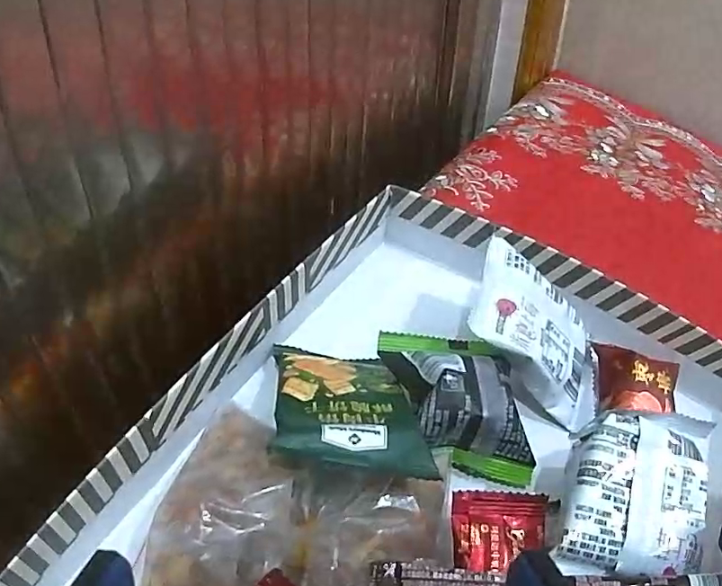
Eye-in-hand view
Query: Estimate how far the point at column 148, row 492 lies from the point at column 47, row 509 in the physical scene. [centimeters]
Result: about 6.9 cm
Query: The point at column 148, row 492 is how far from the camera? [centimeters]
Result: about 18.5 cm
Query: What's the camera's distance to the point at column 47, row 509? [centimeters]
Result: about 20.6 cm
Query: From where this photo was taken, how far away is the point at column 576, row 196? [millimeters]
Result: about 379 mm
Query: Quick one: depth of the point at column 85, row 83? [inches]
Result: about 6.5 in
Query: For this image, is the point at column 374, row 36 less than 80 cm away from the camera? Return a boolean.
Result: true
